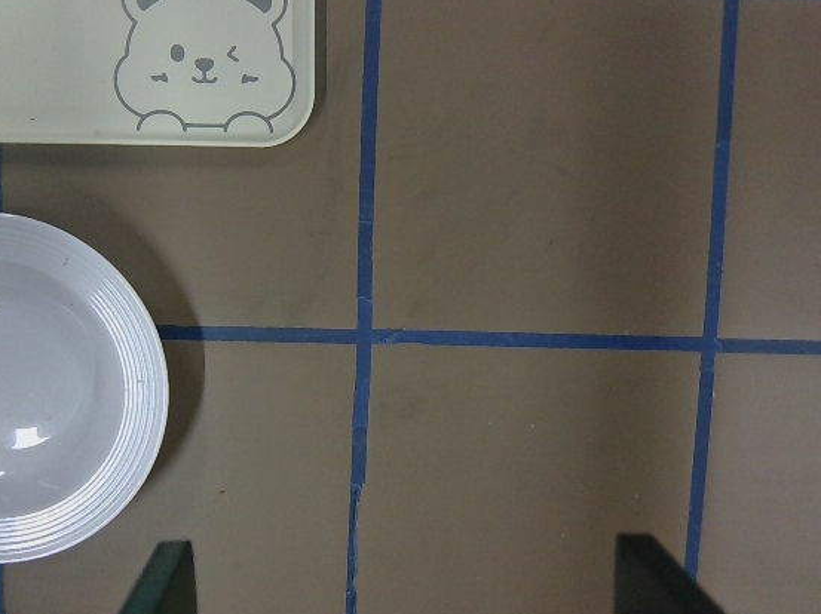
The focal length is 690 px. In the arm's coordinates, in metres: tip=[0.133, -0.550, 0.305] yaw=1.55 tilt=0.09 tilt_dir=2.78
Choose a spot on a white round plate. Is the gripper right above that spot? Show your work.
White round plate: at (21, 374)
Going straight down, the gripper lands at: (354, 378)
Gap right in the image ~ -0.221 m
Gap up in the image ~ 0.009 m
Image right, in the arm's axes = (cos(yaw), sin(yaw)) = (cos(1.55), sin(1.55)) = (0.021, 1.000)
Image up, in the arm's axes = (-sin(yaw), cos(yaw)) = (-1.000, 0.021)
Move = gap right * image right + gap up * image up = -0.221 * (0.021, 1.000) + 0.009 * (-1.000, 0.021) = (-0.014, -0.221) m
Target = tip + move = (0.133, -0.550) + (-0.014, -0.221) = (0.119, -0.771) m
Distance to move = sqrt((-0.014)**2 + (-0.221)**2) = 0.221 m
Lined up (within 0.02 m)? 0.221 >= 0.02, so no
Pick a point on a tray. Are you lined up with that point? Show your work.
Tray: at (40, 45)
Going straight down, the gripper lands at: (354, 378)
Gap right in the image ~ -0.196 m
Gap up in the image ~ 0.222 m
Image right, in the arm's axes = (cos(yaw), sin(yaw)) = (cos(1.55), sin(1.55)) = (0.021, 1.000)
Image up, in the arm's axes = (-sin(yaw), cos(yaw)) = (-1.000, 0.021)
Move = gap right * image right + gap up * image up = -0.196 * (0.021, 1.000) + 0.222 * (-1.000, 0.021) = (-0.226, -0.191) m
Target = tip + move = (0.133, -0.550) + (-0.226, -0.191) = (-0.093, -0.741) m
Distance to move = sqrt((-0.226)**2 + (-0.191)**2) = 0.296 m
Lined up (within 0.02 m)? 0.296 >= 0.02, so no
